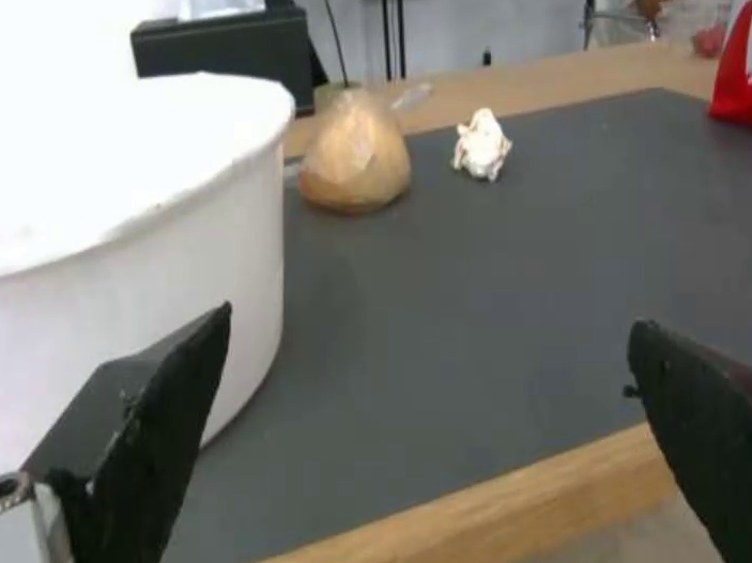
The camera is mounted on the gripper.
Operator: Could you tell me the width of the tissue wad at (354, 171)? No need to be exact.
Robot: 3 inches
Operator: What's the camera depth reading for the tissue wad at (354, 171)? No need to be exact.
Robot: 15 inches
